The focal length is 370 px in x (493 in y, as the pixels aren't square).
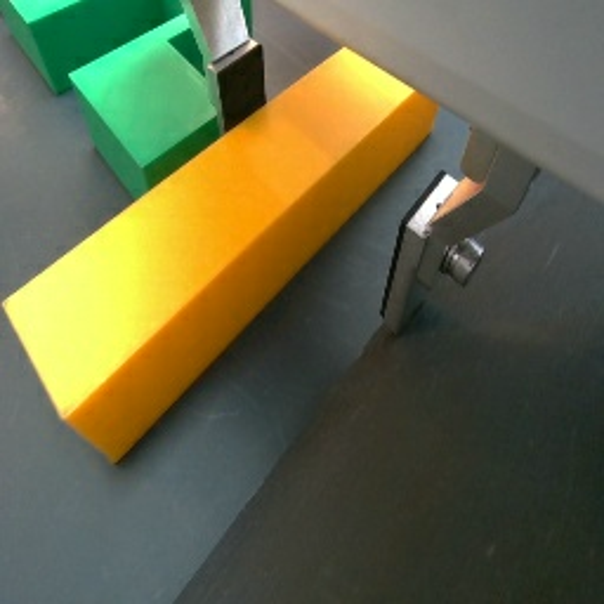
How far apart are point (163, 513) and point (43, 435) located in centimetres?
4.9

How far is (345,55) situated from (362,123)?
36 mm

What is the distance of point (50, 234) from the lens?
16.3 cm

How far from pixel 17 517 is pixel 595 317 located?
17.1 cm

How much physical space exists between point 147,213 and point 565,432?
0.402 ft

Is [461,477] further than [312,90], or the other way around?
[312,90]

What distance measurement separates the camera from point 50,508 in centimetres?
11.8

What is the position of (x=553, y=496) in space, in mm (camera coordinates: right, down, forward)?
(47, 27, 66)

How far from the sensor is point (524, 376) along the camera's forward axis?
3.46 inches

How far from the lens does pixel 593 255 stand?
0.337ft

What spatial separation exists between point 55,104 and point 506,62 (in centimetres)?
22.5

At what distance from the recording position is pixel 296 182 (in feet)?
0.435

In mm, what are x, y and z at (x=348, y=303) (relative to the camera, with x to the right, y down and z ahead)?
(22, 0, 156)

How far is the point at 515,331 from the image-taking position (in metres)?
0.099

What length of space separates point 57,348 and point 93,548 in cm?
5.0

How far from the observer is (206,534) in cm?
11.8

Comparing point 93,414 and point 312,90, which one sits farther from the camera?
point 312,90

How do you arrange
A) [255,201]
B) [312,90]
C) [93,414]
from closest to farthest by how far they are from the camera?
[93,414] → [255,201] → [312,90]

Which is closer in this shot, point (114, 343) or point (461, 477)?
point (461, 477)

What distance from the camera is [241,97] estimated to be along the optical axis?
146 mm

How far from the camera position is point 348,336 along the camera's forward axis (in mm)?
150

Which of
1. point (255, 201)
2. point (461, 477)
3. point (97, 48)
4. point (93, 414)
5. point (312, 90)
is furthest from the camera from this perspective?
point (97, 48)

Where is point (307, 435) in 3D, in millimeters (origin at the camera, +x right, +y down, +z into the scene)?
(4, 33, 120)
